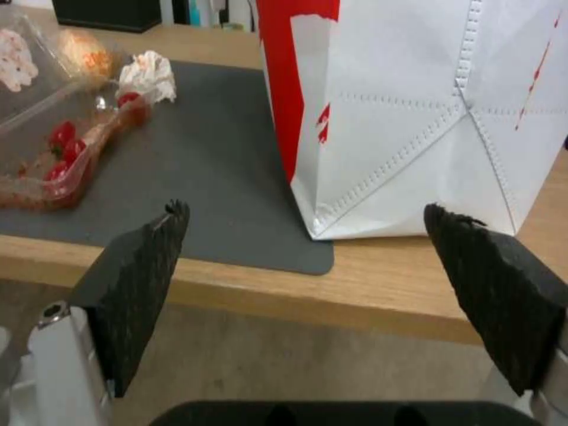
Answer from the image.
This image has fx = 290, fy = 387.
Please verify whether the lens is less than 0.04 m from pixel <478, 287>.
no
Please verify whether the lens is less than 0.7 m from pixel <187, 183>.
yes
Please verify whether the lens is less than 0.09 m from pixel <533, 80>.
no
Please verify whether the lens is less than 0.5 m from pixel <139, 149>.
yes
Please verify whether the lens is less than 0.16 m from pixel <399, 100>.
no
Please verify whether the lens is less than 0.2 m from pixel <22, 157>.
no
